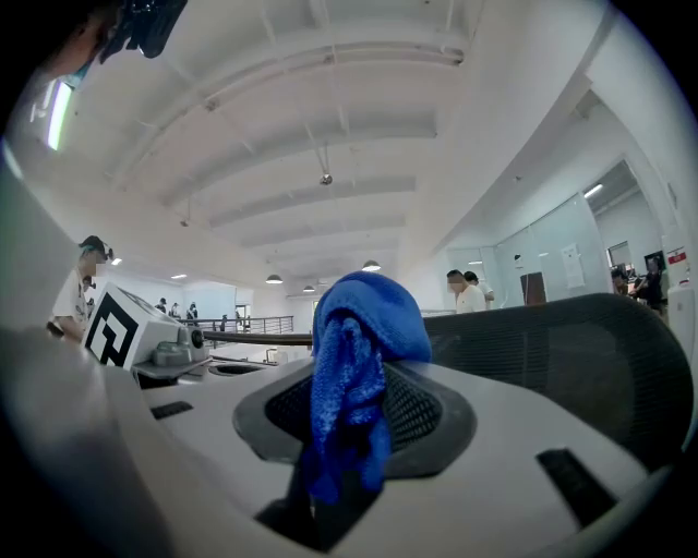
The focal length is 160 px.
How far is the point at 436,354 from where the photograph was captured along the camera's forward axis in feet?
0.53

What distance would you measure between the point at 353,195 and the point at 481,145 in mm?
2724

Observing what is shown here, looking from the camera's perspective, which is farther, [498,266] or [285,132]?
[498,266]

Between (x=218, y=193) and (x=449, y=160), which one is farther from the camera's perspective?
(x=218, y=193)

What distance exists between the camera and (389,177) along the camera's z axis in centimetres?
306.2

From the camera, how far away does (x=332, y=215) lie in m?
4.06

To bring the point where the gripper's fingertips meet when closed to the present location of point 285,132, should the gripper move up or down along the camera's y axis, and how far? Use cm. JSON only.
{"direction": "up", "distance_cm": 223.0}

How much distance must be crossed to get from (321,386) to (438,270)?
3.85 meters

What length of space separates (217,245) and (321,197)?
12.609 feet

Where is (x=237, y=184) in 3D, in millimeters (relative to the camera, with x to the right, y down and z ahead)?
(-2449, -1957, 2794)

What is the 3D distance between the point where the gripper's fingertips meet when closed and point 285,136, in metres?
3.06

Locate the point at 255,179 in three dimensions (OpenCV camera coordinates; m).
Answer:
(-1.976, -1.990, 2.774)

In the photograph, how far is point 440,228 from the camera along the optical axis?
8.358ft

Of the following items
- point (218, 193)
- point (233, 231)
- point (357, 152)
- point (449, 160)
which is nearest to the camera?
point (449, 160)

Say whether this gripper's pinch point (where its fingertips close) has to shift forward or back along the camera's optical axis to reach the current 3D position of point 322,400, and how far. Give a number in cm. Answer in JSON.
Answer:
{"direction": "back", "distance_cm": 3.5}

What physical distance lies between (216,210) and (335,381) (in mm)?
5149

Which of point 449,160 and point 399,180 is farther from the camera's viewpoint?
point 399,180

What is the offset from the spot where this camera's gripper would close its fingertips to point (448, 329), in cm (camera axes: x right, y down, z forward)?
(12.0, 0.9, 6.7)

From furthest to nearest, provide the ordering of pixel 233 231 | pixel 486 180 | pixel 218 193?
pixel 233 231
pixel 218 193
pixel 486 180

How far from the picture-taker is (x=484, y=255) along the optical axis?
3.35 metres

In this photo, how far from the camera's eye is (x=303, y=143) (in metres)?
2.14

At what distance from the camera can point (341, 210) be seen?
12.941ft

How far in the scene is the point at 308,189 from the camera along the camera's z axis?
325.7 cm

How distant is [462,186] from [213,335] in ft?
10.12

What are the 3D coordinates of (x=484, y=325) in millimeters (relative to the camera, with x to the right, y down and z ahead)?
(143, 52, 147)

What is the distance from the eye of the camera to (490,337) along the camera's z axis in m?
0.14

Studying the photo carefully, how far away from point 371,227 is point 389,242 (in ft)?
3.79
